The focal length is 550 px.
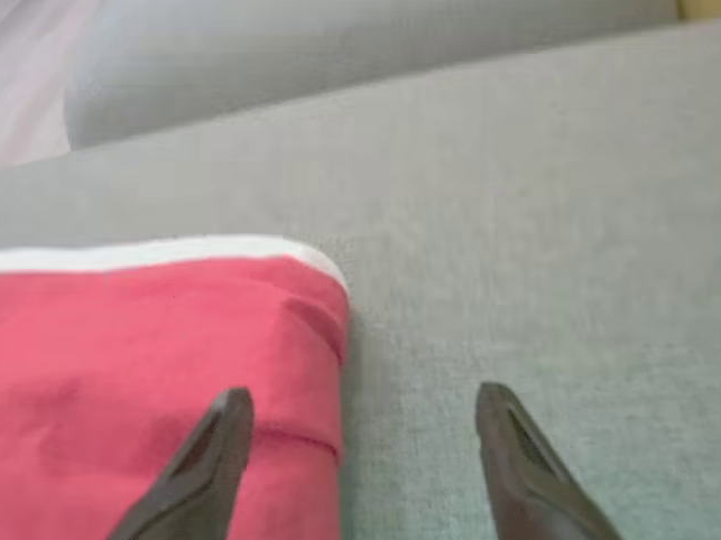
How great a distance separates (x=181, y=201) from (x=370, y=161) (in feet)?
0.301

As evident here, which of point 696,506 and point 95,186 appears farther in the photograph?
point 95,186

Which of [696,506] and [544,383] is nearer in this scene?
[696,506]

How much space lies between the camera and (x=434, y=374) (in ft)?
0.557

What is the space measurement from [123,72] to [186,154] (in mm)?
266

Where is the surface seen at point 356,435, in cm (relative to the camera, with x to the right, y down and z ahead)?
(-0.1, 5.0, 16.0)

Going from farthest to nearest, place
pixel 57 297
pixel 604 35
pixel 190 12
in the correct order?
1. pixel 190 12
2. pixel 604 35
3. pixel 57 297

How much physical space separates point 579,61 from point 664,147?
8.8cm

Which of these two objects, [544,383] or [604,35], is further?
[604,35]

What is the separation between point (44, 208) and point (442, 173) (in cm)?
20.8

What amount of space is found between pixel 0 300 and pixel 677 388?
0.647ft

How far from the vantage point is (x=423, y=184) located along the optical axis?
0.240 meters

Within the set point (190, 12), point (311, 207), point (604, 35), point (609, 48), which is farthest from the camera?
point (190, 12)

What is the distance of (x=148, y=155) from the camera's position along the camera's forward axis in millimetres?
318

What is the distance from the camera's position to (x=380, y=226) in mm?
225

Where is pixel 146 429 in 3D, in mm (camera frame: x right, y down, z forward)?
(-49, 36, 120)

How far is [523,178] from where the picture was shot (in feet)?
0.756

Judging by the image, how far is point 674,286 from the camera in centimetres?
17.8

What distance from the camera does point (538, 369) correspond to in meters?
0.165

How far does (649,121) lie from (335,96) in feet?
0.528

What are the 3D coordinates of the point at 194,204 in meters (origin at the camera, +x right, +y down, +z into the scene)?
(-0.077, -0.030, 0.264)

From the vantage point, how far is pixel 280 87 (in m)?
0.499

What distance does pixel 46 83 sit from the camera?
1.494 m
